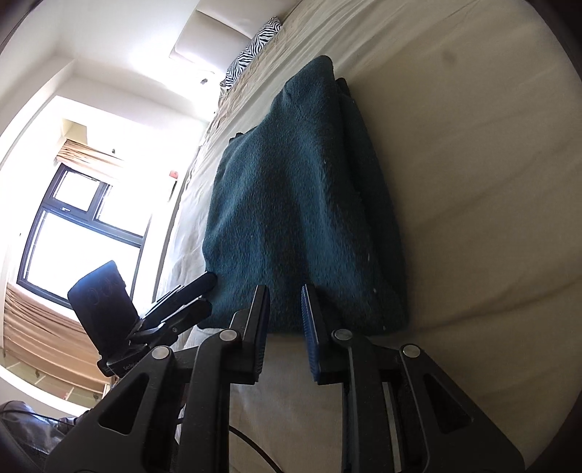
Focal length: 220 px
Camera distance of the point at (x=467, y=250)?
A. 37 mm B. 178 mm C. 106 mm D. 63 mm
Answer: C
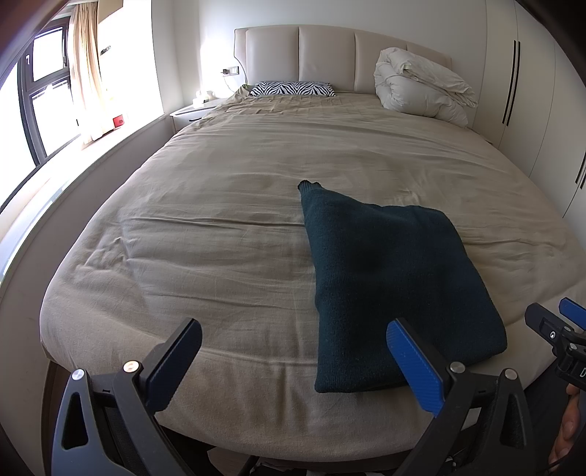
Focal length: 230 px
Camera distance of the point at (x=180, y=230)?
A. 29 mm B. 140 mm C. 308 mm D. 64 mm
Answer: C
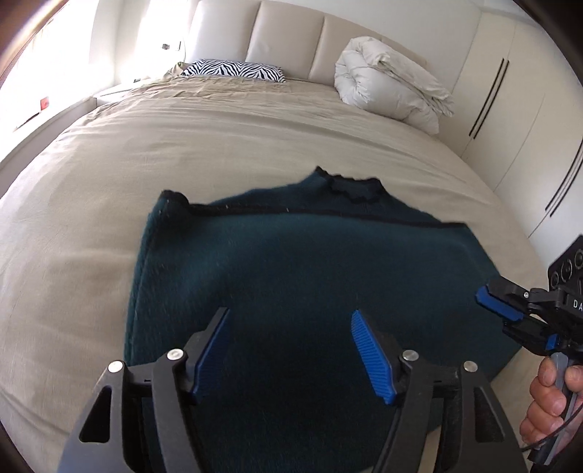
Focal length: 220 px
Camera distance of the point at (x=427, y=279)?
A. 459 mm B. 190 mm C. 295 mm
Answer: B
